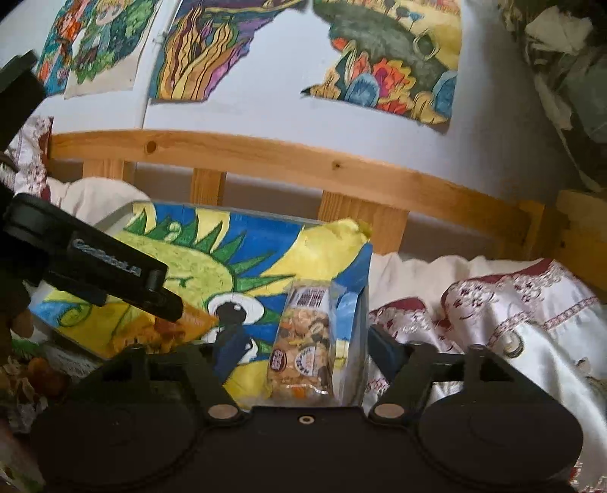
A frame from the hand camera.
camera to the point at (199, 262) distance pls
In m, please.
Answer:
Somewhere near 0.314 m.
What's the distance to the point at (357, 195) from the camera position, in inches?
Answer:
Approximately 14.0 in.
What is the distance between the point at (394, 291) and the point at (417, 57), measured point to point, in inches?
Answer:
That's roughly 14.8 in.
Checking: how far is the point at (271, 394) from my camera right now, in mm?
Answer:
Looks like 146 mm.
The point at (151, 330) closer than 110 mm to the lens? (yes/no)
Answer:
no
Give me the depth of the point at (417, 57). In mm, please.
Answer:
About 341 mm.
